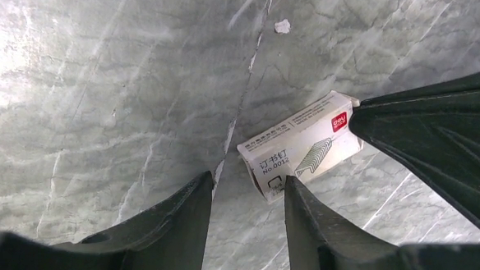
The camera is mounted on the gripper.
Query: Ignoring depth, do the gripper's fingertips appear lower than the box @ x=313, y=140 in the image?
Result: Yes.
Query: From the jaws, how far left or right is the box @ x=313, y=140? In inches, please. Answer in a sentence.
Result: The left/right gap between the gripper fingers and the box @ x=313, y=140 measures 1.2in to the right.
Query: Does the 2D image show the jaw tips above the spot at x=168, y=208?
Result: Yes.
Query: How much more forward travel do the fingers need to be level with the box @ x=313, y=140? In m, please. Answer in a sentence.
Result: Moving straight along its axis, the tool tip reaches the level of the box @ x=313, y=140 after 0.012m.
